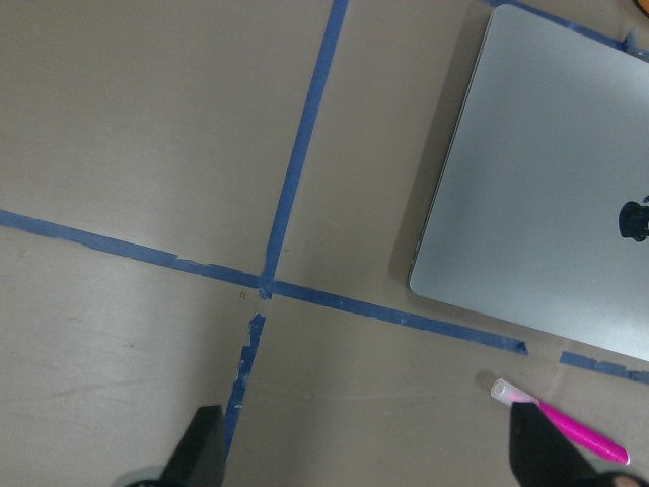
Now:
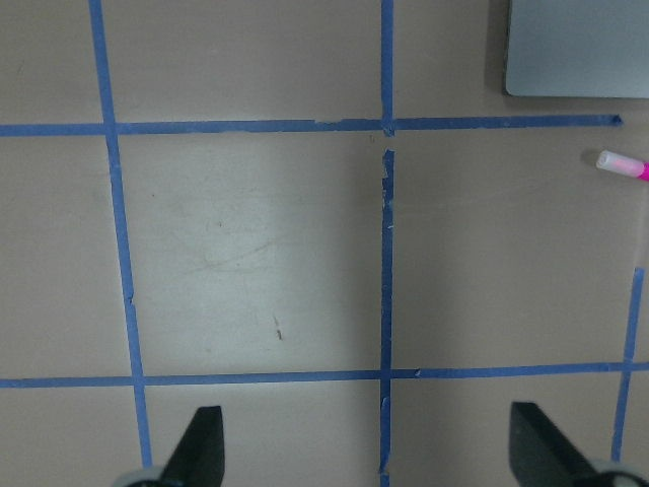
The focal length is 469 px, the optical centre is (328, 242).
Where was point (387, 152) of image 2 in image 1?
[257, 317]
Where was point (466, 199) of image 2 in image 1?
[338, 394]
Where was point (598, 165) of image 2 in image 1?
[493, 394]
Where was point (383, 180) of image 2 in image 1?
[244, 348]
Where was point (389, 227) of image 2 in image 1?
[237, 407]
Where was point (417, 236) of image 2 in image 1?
[267, 425]
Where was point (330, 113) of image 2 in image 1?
[199, 252]
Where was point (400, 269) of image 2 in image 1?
[236, 461]
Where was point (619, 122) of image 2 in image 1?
[523, 350]
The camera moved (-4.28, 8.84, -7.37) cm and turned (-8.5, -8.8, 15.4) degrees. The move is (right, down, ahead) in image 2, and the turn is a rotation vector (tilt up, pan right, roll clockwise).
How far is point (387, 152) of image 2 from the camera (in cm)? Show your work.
Match in image 1: (257, 317)
Lens distortion: small
With the camera's turn undone = (257, 317) rotated by (8.5, 8.8, -15.4) degrees = (342, 253)
Shift in y = 253 - 152 = 101 px
Pixels from centre = 253 - 242 = 11 px
Depth = (focal length * move down - pixels from centre * move ahead) / shift = (469 * 8.84 - 11 * (-7.37)) / 101 = (4145.96 - (-81.07)) / 101 = 4227.03 / 101 = 41.9 cm
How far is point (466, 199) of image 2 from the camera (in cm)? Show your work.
Match in image 1: (338, 394)
Lens distortion: small
With the camera's turn undone = (338, 394) rotated by (8.5, 8.8, -15.4) degrees = (439, 306)
Shift in y = 306 - 199 = 107 px
Pixels from centre = 306 - 242 = 64 px
Depth = (focal length * move down - pixels from centre * move ahead) / shift = (469 * 8.84 - 64 * (-7.37)) / 107 = (4145.96 - (-471.68)) / 107 = 4617.64 / 107 = 43.2 cm
